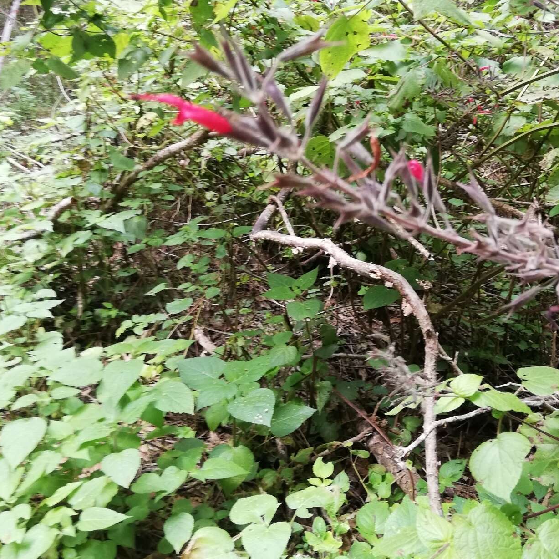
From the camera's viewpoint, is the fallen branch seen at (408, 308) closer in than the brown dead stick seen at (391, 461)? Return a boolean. True
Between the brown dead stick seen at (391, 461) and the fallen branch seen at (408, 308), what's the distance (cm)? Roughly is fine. 31 cm
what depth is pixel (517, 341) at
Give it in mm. 1135 mm
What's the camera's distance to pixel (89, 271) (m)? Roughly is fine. 1.28 m
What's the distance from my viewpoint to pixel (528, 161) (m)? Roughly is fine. 0.97 m
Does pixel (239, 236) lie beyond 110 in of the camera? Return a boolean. False
